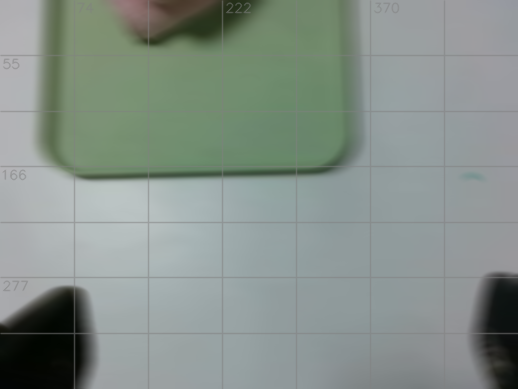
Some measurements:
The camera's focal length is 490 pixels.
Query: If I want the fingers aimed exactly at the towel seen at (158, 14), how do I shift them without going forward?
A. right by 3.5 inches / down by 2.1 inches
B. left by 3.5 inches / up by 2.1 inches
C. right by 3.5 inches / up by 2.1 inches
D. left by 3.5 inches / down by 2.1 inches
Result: B
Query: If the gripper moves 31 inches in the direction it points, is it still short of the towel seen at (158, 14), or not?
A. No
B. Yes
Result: A
